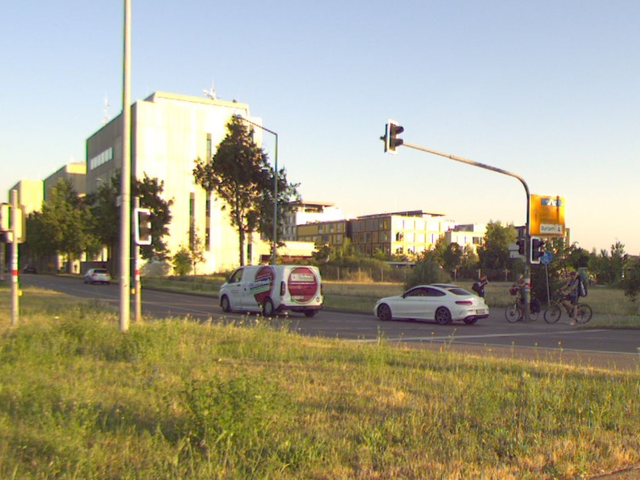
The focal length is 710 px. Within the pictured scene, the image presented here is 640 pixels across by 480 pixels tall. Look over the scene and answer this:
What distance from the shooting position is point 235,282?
29.2m

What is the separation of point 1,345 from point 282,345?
4571 mm

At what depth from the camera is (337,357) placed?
10.3 m

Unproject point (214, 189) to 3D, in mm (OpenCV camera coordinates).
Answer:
(-6206, -2968, 45300)

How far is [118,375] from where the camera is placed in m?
8.92

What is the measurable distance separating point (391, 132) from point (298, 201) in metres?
23.4

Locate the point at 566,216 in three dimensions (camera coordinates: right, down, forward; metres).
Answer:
(9.33, -0.88, 25.82)

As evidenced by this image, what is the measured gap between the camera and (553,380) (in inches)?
317

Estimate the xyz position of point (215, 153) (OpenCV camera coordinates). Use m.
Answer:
(-6.04, -4.93, 44.36)

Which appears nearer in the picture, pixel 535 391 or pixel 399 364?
pixel 535 391

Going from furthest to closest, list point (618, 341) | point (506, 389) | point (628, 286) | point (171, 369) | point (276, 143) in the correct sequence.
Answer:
point (276, 143) → point (628, 286) → point (618, 341) → point (171, 369) → point (506, 389)

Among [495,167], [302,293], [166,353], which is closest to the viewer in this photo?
[166,353]

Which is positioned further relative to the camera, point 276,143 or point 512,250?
point 276,143

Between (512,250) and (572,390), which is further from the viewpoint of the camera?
(512,250)

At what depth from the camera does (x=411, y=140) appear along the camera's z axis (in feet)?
74.2

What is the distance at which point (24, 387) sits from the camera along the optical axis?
23.3ft

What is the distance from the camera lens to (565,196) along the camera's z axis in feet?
85.2

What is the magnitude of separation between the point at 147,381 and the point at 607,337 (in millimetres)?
13511

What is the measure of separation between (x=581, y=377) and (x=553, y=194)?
1861 centimetres

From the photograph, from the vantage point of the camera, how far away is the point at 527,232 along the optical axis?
25.6 meters

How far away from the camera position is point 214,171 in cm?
4497

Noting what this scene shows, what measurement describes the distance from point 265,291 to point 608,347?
15.2 meters

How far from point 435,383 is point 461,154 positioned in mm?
16600
